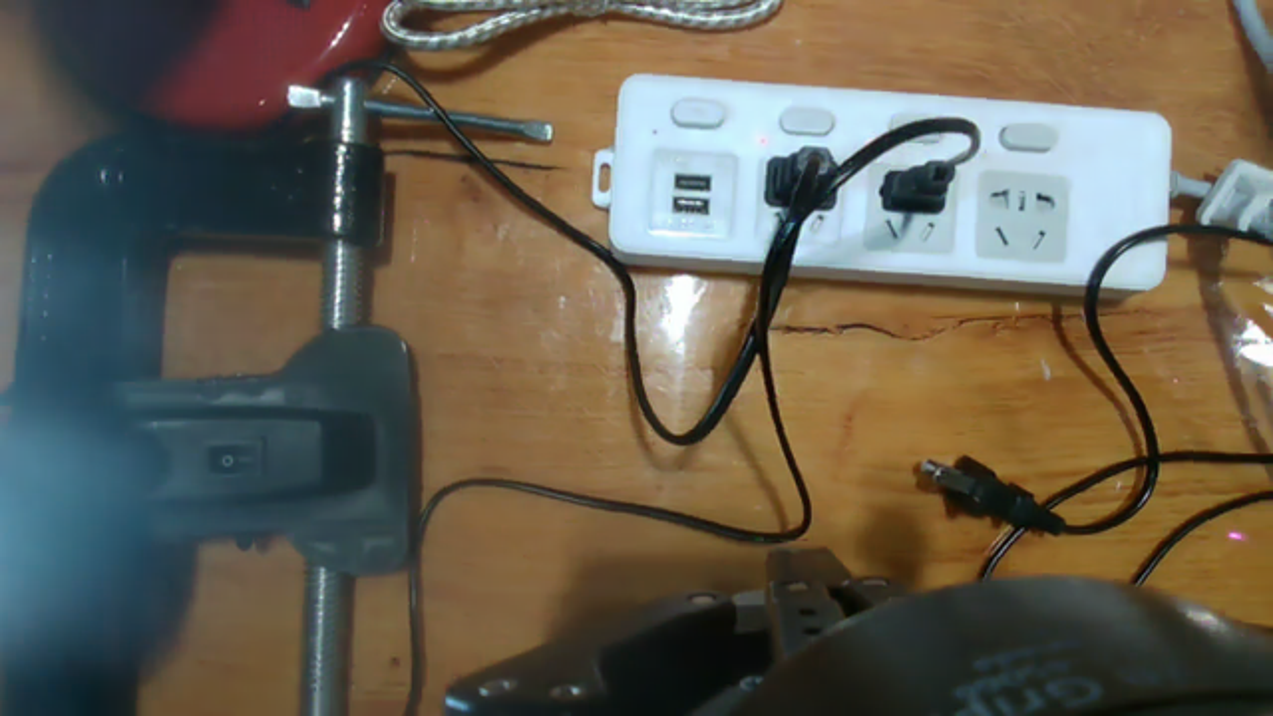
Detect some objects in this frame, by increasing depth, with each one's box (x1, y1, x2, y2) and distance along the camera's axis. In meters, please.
1. black power cord: [340, 60, 981, 716]; 0.315 m
2. black metal clamp: [0, 80, 420, 714]; 0.330 m
3. white power strip: [593, 76, 1172, 292]; 0.344 m
4. red round object: [38, 0, 388, 131]; 0.351 m

